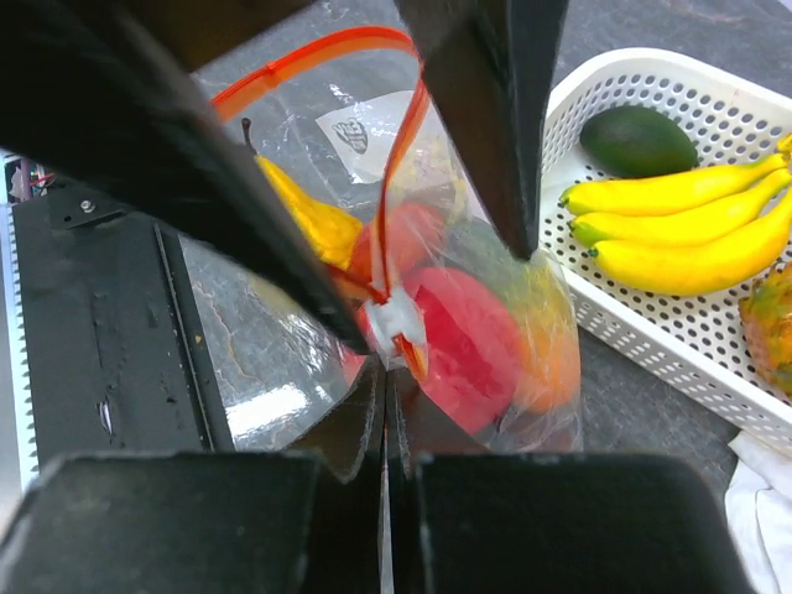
> Does the width of the avocado at pixel <631, 141> exceed 100 millimeters? True or false?
False.
> How much distance separates the camera from the pineapple (millimeters)?
Close to 321 millimeters.
> What length does the avocado at pixel <631, 141> have (millimeters)?
I make the avocado at pixel <631, 141> about 89 millimeters.
